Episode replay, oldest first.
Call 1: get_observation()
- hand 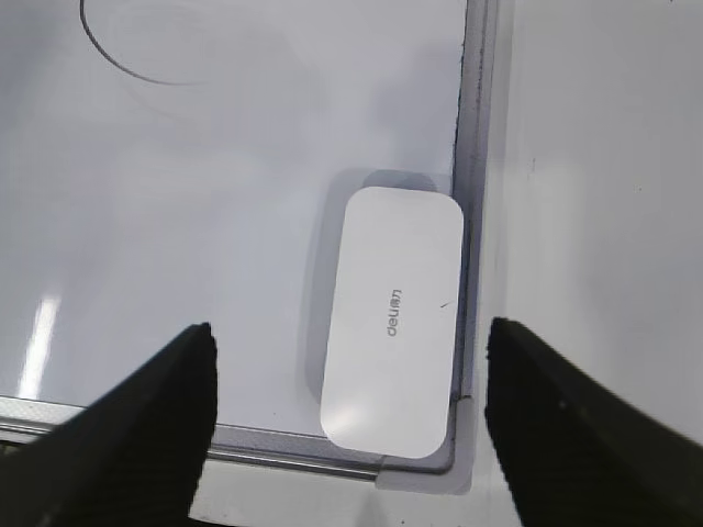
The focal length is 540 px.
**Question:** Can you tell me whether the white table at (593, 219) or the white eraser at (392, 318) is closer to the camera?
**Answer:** white eraser

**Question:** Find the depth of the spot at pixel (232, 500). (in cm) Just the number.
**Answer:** 29

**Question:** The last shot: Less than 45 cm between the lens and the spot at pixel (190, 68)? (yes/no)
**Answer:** Yes.

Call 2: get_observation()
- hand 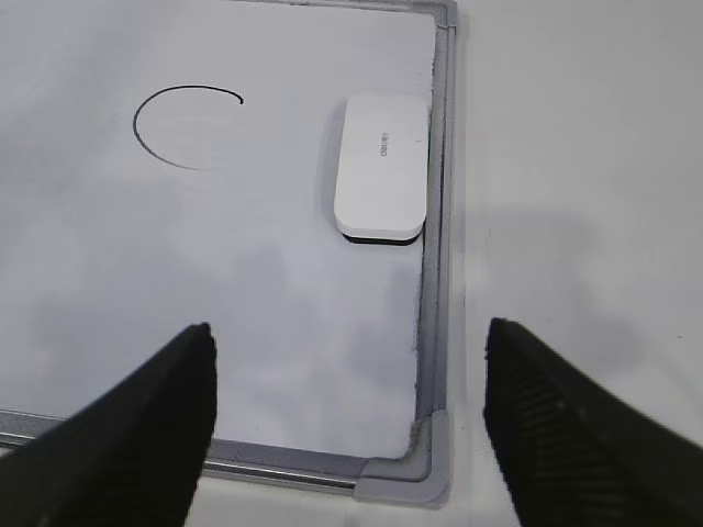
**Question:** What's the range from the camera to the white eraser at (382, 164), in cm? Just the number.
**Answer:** 38

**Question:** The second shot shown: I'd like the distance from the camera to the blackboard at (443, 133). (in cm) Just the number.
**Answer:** 43

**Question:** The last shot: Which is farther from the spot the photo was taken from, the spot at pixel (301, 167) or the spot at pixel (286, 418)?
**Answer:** spot at pixel (301, 167)

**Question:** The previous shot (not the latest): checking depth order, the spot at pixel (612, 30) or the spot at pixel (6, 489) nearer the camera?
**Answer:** spot at pixel (6, 489)

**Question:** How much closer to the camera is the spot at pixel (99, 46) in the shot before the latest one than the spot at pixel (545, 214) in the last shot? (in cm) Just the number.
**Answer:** 5

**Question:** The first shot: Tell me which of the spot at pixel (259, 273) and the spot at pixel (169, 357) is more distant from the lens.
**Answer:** spot at pixel (259, 273)

